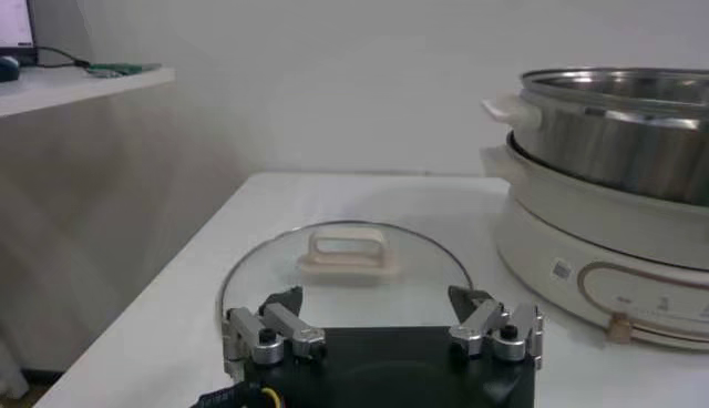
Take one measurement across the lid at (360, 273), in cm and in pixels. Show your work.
Actual span ~ 28.9 cm
Endpoints: (229, 273), (466, 273)
Span in the image = 466 - 229 = 237 px
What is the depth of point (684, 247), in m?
0.29
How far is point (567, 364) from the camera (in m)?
0.33
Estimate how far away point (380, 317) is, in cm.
37.8
